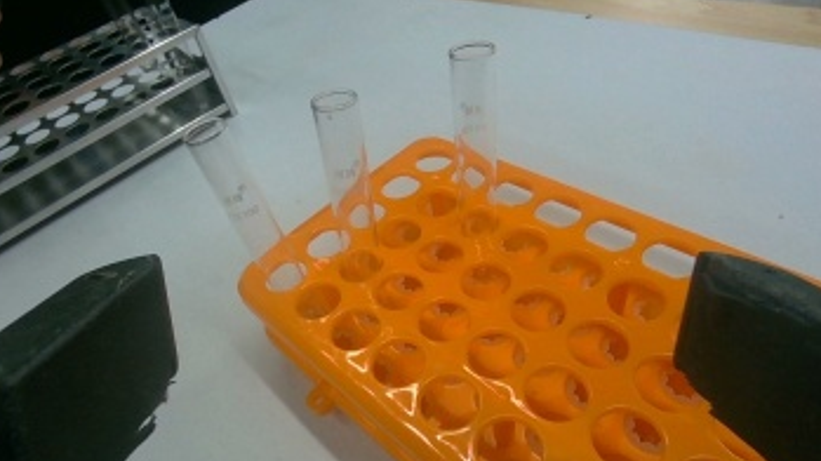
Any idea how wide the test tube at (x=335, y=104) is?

1.4 cm.

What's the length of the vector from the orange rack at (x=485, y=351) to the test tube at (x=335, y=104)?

9.3 cm.

